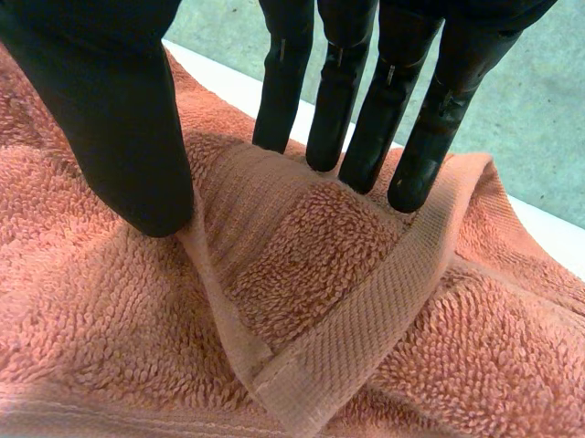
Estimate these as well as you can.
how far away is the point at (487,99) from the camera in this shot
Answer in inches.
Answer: 20.9 inches
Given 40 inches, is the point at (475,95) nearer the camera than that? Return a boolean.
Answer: true
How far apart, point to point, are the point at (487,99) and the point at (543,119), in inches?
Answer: 3.1 inches
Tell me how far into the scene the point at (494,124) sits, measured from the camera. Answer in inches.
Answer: 21.1 inches
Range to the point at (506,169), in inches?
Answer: 21.4 inches
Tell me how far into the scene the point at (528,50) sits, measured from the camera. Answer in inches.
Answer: 19.4 inches
